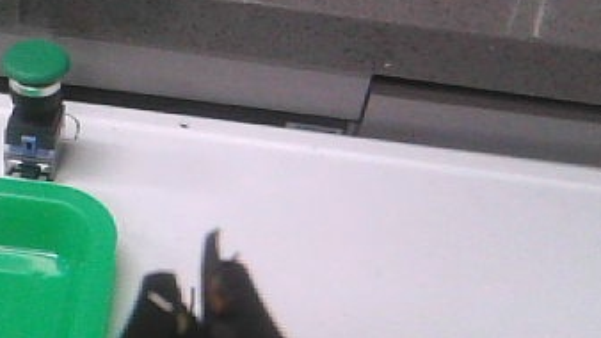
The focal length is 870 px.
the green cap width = 3.7 centimetres
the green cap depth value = 48.3 centimetres
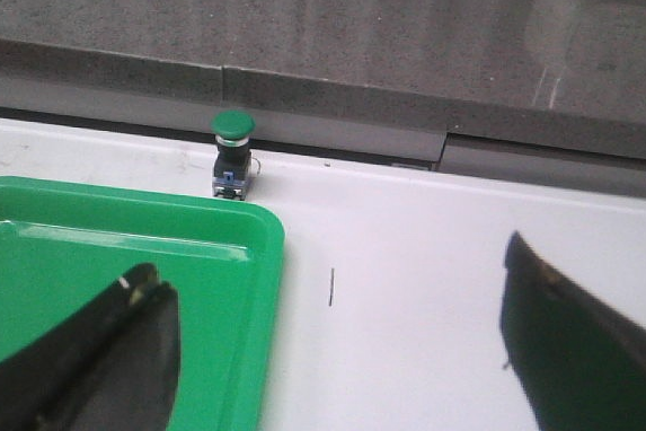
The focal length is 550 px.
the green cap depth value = 48.1 centimetres
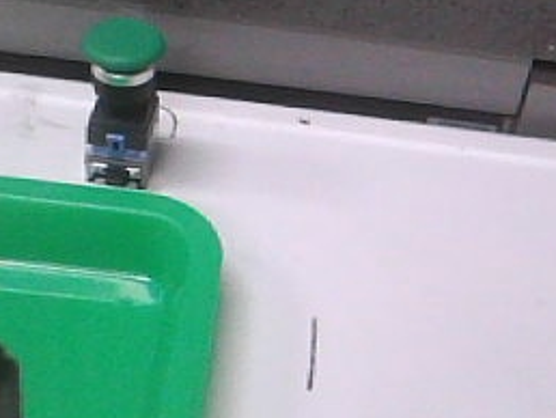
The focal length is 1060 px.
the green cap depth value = 48.1 centimetres
